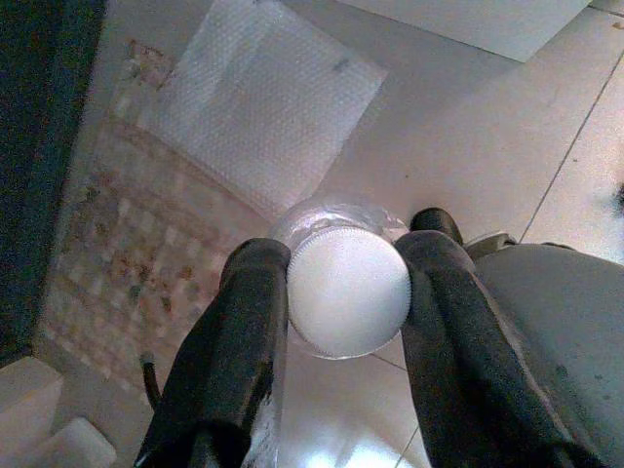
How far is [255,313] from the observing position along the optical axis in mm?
68

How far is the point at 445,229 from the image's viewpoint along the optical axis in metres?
0.571

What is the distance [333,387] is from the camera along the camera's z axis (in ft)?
2.264

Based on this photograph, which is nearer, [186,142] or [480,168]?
[480,168]

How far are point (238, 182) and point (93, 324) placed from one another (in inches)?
17.66

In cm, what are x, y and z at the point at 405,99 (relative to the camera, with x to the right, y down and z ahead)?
(13.0, -19.8, 58.2)

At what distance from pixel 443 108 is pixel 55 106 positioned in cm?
63.2

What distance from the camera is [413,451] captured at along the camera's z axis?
26.61 inches

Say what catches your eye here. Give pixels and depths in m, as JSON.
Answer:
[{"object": "white-capped bottle", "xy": [347, 292], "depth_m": 0.090}]

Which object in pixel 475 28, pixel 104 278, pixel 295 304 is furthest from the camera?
pixel 104 278

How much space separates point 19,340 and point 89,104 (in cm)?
50.8

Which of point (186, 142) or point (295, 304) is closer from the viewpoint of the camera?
point (295, 304)

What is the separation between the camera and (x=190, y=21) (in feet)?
2.073

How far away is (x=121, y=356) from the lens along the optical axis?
31.96 inches

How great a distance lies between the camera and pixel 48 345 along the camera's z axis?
2.798ft

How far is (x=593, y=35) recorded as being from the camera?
0.523 meters

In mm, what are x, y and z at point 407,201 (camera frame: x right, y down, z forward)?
(138, -52, 607)

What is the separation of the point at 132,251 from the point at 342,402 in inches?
18.74
